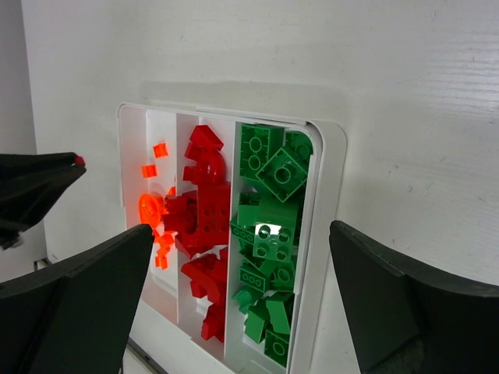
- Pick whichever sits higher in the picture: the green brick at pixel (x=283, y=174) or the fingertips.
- The green brick at pixel (x=283, y=174).
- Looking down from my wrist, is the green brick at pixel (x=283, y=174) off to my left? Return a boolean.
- False
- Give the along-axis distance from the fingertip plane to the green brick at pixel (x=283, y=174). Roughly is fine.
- Approximately 9 cm.
